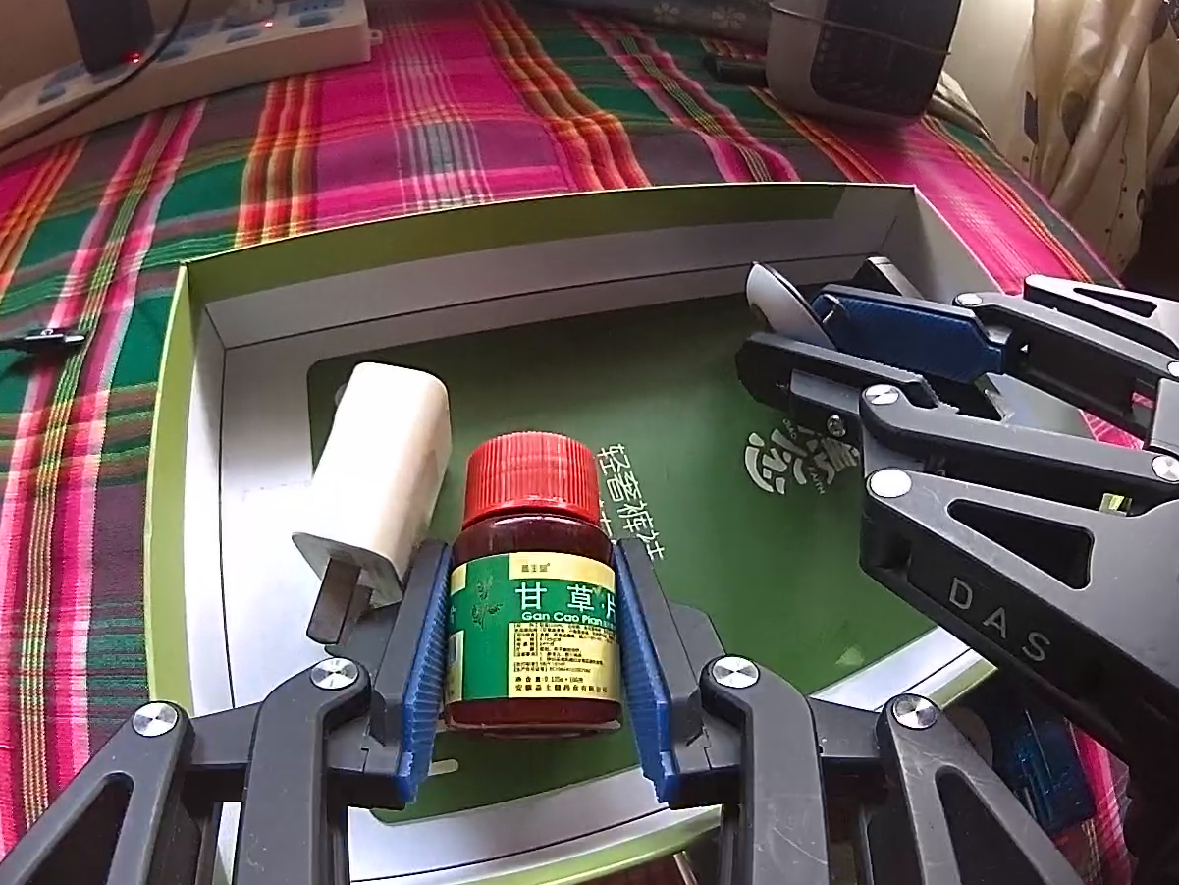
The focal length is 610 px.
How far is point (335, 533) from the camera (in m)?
0.10
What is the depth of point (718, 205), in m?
0.17
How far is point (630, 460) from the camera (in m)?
0.15
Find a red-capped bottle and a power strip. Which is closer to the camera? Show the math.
Red-capped bottle: pixel (530, 618), depth ≈ 9.5 cm
Power strip: pixel (318, 32), depth ≈ 26.7 cm
Depths: 9.5 < 26.7
Closer: red-capped bottle
